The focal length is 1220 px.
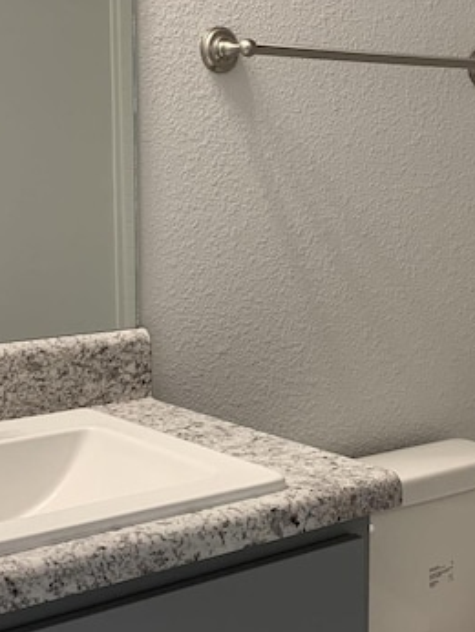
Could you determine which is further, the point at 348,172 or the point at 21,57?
the point at 348,172

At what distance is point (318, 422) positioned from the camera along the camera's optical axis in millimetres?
1986

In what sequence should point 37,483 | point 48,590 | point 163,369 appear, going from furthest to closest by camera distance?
point 163,369
point 37,483
point 48,590

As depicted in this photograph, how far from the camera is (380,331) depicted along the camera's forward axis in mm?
2054

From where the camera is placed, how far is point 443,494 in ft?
6.21

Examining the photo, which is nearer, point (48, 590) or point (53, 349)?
point (48, 590)

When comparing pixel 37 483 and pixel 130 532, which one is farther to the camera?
pixel 37 483

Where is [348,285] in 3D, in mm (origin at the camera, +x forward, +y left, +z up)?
(1994, -181, 49)

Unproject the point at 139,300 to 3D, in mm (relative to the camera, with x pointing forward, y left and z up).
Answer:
(1748, 138, 22)

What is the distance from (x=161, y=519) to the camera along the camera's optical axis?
1.18 meters

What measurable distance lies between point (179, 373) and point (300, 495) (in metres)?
0.56

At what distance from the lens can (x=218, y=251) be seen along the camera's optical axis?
71.9 inches

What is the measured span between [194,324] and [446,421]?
594 millimetres

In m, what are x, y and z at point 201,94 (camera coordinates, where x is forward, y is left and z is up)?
(1.77, 0.05, 0.32)

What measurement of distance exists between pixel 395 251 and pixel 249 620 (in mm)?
943

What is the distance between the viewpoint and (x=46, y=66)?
64.1 inches

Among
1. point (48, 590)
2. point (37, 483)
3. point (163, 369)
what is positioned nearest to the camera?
point (48, 590)

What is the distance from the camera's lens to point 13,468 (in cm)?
147

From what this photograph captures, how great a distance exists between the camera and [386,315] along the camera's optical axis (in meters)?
2.06

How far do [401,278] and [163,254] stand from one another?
0.49 m

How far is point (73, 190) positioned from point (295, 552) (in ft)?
2.04

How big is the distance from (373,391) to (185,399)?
39cm

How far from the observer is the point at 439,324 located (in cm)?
214
